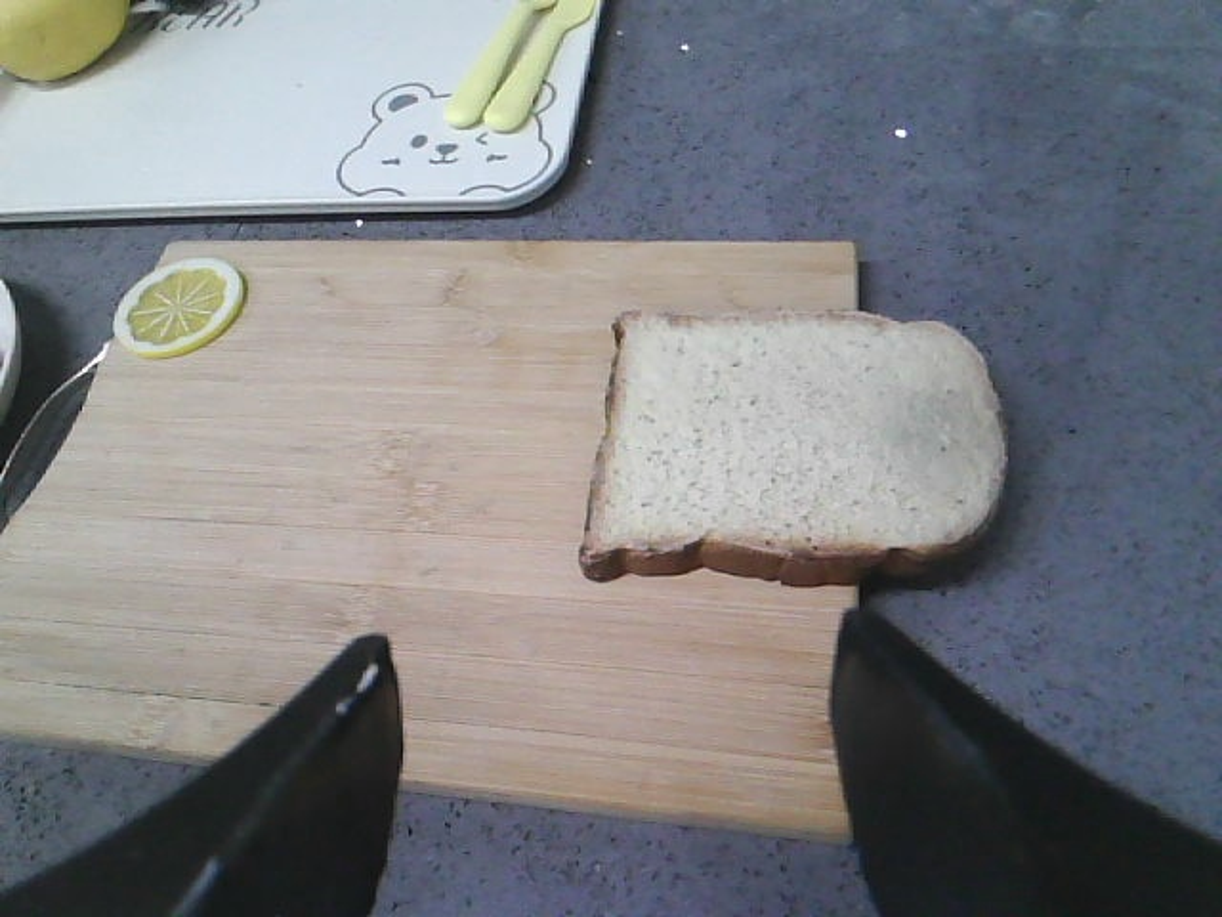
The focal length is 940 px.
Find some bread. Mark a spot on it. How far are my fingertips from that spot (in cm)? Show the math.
Where the fingertips would meet: pixel (629, 694), depth ~ 11.7 cm
Bread: pixel (825, 447), depth ~ 32.4 cm
Ahead = object depth - fingertip depth = 32.4 - 11.7 = 20.7 cm
Right of the fingertips ~ 7.3 cm
Down from the fingertips ~ -2.8 cm
Total distance = sqrt(ahead**2 + right**2 + down**2) = sqrt(20.7**2 + 7.3**2 + (-2.8)**2) = 22.1 cm
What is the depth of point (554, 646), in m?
0.315
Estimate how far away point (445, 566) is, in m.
0.338
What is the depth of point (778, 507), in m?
0.314
